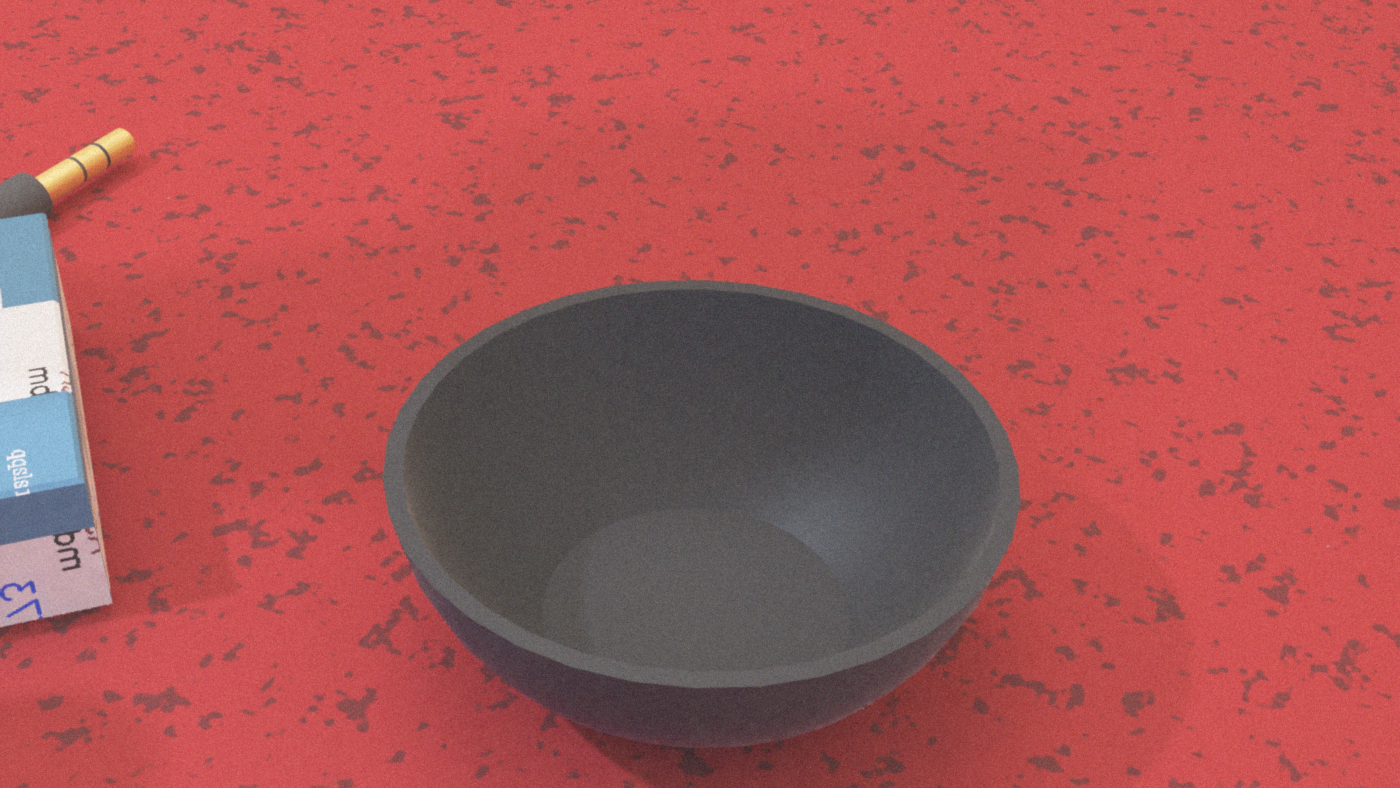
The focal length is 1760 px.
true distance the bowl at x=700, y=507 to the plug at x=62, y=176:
175 mm
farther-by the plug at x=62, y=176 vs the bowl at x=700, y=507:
76 mm
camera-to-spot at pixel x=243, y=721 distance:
278 mm
